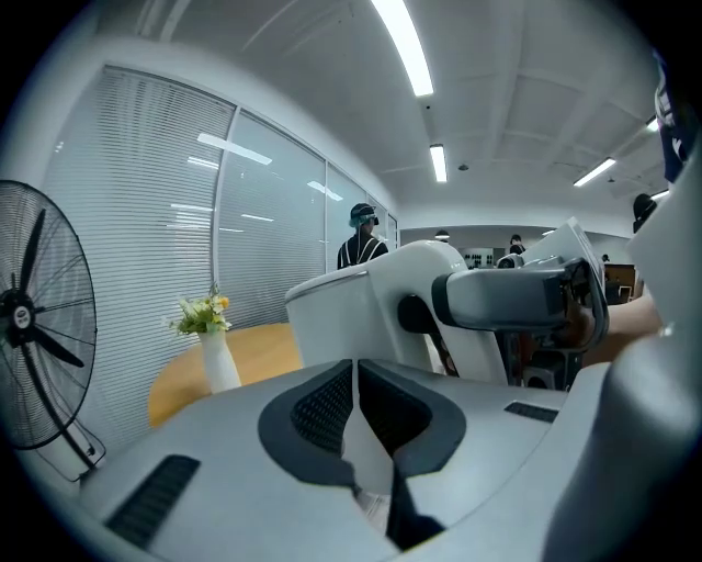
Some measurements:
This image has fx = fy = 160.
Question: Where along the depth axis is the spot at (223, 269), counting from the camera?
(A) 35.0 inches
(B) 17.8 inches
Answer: (A) 35.0 inches

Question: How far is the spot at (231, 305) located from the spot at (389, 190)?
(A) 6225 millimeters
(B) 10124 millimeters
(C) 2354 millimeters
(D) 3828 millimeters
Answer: (D) 3828 millimeters

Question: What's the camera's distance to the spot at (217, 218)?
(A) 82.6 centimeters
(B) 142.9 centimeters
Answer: (A) 82.6 centimeters

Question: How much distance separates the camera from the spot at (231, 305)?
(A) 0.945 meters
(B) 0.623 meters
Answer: (A) 0.945 meters

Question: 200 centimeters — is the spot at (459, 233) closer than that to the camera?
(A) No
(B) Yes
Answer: (A) No

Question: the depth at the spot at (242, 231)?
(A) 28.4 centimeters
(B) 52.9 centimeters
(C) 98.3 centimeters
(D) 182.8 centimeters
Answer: (C) 98.3 centimeters

